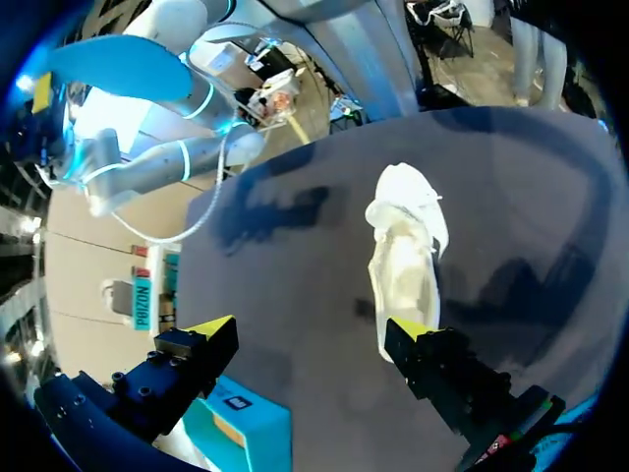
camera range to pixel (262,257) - 487 mm
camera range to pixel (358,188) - 385 mm
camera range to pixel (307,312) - 390 mm
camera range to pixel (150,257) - 1320 mm
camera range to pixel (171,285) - 1401 mm
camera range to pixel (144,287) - 1154 mm
